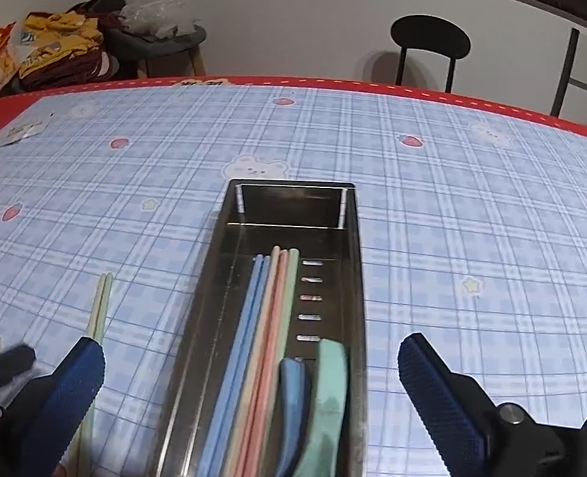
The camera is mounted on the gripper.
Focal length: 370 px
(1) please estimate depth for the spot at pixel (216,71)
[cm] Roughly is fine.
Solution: Its depth is about 123 cm.
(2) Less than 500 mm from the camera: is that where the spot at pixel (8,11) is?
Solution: nope
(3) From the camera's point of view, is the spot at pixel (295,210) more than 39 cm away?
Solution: nope
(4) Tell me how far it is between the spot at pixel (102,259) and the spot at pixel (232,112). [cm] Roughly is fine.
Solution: My estimate is 27 cm.
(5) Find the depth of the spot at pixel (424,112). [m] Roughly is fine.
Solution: Approximately 0.47 m.
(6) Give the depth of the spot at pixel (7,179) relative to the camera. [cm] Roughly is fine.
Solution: About 36 cm from the camera.
